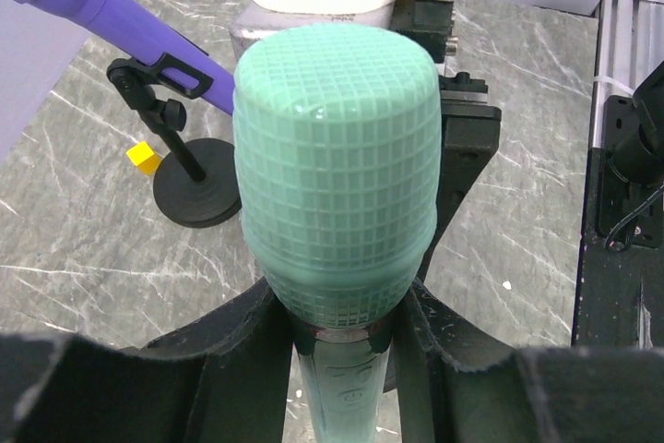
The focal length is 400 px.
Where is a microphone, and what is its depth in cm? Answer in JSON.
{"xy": [337, 119], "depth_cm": 6.0}
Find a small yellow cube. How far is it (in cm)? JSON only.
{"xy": [144, 157], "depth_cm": 46.5}
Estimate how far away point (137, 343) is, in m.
0.411
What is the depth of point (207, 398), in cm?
5.7
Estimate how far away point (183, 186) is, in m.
0.460
